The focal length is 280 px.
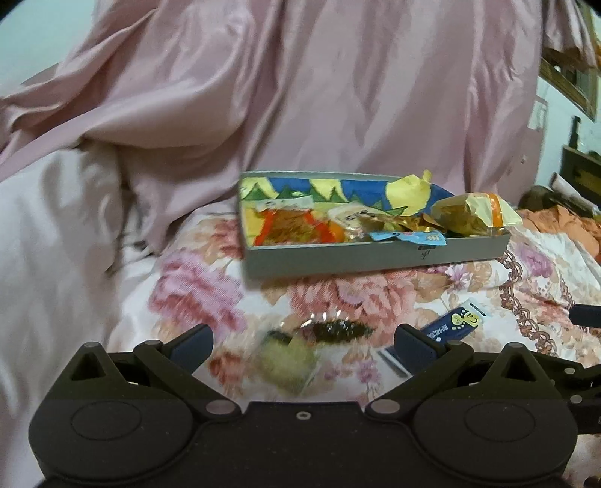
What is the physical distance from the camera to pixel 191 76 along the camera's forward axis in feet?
0.993

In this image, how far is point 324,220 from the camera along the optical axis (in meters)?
0.322

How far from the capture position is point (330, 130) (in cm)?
52.0

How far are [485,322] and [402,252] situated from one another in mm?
172

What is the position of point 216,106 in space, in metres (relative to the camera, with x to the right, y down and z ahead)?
(-0.111, -0.195, 0.308)

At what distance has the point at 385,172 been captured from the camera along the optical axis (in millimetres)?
586

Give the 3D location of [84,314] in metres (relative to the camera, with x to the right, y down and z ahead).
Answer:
(-0.183, 0.046, 0.180)

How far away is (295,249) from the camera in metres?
0.242

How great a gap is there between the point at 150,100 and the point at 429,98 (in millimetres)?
549

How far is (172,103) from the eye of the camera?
0.250 meters

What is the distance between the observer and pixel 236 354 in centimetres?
25.9

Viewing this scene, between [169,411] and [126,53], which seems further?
[126,53]

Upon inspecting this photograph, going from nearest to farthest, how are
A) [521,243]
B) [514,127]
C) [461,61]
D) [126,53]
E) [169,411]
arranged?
[169,411], [126,53], [521,243], [461,61], [514,127]

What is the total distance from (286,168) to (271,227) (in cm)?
26.0

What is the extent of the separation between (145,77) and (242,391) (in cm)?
44.4

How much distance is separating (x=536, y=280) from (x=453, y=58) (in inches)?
19.84

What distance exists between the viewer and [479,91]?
21.82 inches

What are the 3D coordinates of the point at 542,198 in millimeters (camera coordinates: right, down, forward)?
(844, -218, 709)

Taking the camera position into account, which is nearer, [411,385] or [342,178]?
[411,385]

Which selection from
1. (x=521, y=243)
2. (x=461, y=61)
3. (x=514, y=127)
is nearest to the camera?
(x=521, y=243)

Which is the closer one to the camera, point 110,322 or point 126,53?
point 110,322

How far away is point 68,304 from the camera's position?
16.1 centimetres

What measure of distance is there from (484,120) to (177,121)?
73.3 centimetres
